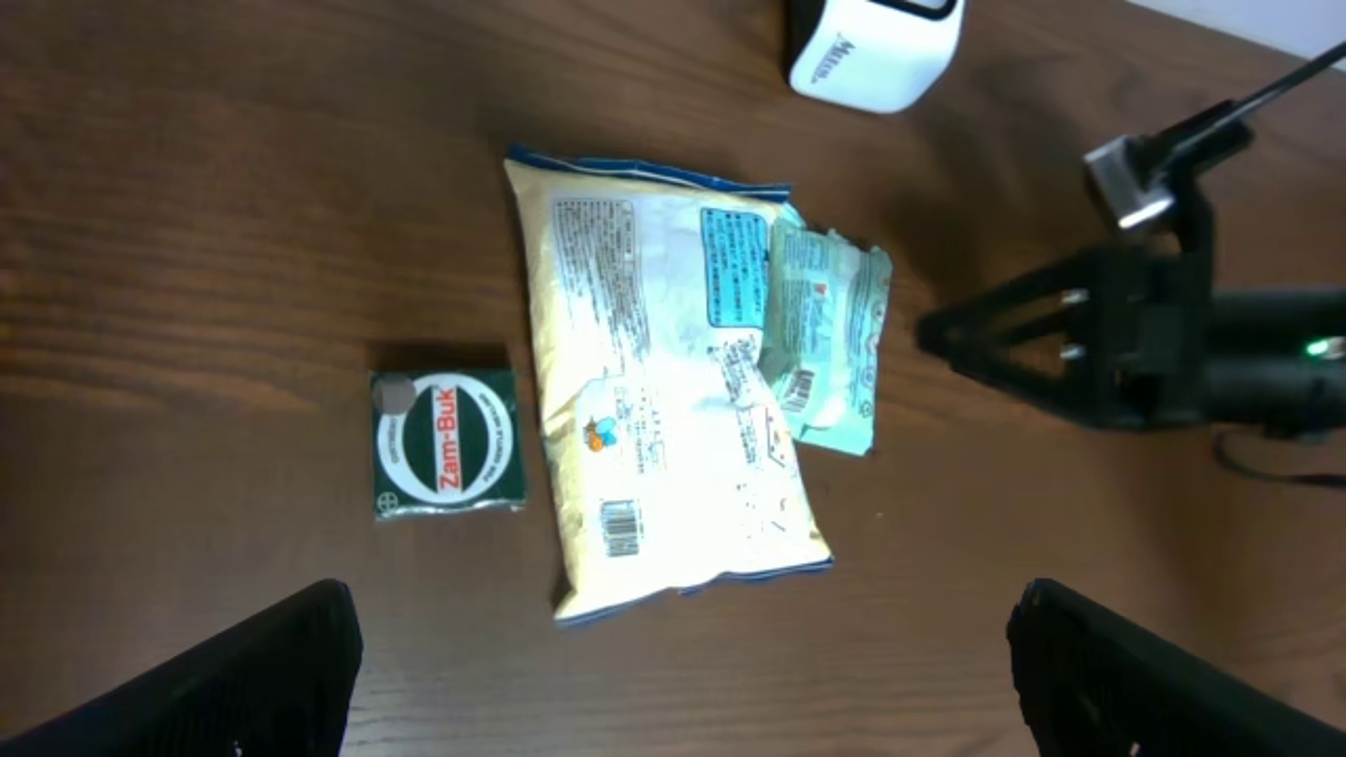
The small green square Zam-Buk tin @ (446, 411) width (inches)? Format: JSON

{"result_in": 2.3}

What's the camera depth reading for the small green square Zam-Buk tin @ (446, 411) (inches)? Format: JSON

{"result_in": 11.6}

